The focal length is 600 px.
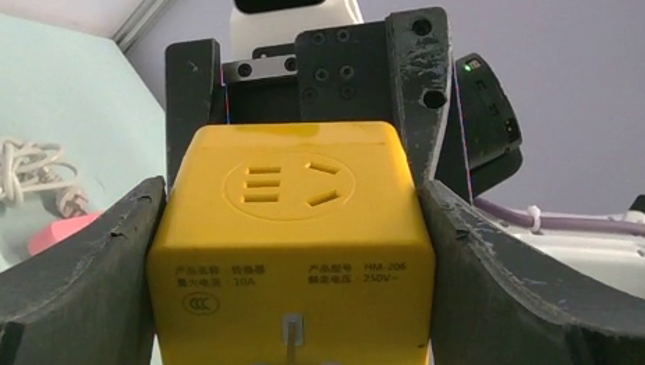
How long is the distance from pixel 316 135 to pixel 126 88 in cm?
86.2

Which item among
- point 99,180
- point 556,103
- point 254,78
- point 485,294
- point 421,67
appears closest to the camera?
point 485,294

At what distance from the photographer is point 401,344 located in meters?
0.133

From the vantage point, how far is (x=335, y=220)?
0.419 ft

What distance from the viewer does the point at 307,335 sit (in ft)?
0.436

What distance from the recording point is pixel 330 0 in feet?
0.822

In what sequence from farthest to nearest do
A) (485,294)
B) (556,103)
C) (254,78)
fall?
(556,103)
(254,78)
(485,294)

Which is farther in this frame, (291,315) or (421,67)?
(421,67)

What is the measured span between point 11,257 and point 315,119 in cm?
45.3

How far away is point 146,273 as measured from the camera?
0.115 m

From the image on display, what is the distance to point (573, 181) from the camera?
79.2cm

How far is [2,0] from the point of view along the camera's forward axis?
2.639 feet

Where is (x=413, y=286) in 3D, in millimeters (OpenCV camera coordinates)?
(18, 21, 125)

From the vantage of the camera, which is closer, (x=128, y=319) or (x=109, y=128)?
(x=128, y=319)

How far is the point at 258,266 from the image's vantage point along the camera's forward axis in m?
0.123

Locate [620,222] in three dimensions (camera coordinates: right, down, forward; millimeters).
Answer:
(207, 27, 426)

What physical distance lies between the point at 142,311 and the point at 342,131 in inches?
2.61

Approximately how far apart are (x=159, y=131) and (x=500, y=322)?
88.8 cm

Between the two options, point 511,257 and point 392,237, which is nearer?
point 511,257

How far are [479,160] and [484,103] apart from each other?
1.17 inches

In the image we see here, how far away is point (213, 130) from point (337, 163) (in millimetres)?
36

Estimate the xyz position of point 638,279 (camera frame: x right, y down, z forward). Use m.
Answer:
(0.207, 0.062, 0.404)

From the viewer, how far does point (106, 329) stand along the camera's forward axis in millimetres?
93
